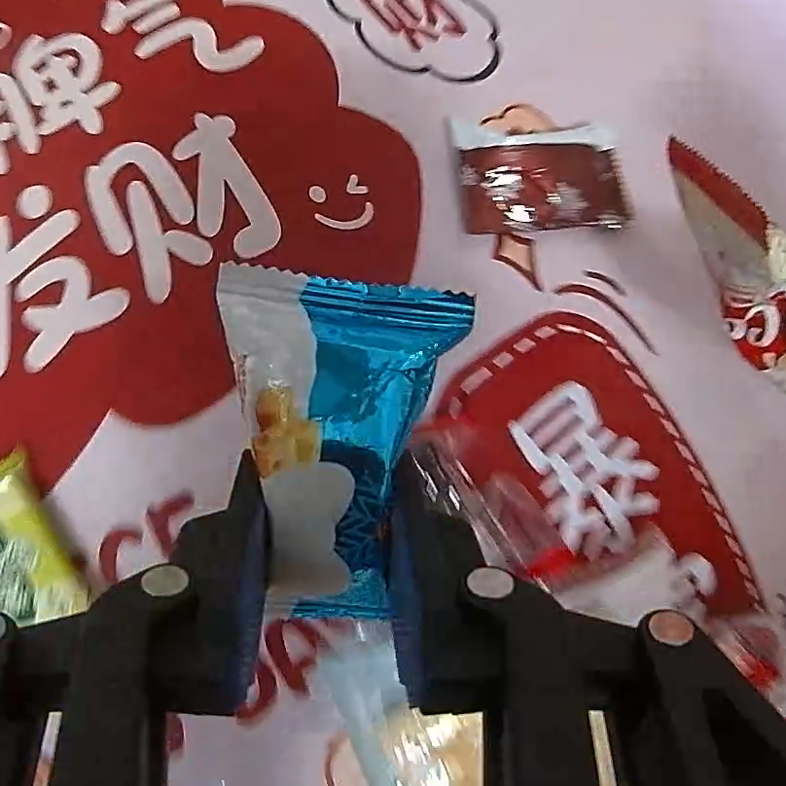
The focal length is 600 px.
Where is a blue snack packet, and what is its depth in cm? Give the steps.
Pixel: (347, 407)
Endpoints: (305, 615), (348, 280)
Apparent span = √((348 − 305)² + (615 − 280)²) = 338 px
Real span ≈ 6.9 cm
Distance from the camera = focal length × real span / apparent span = 600 × 6.9 / 338 = 12.2 cm
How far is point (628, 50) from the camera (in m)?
0.278
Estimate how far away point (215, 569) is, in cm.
8.5
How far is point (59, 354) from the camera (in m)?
0.217
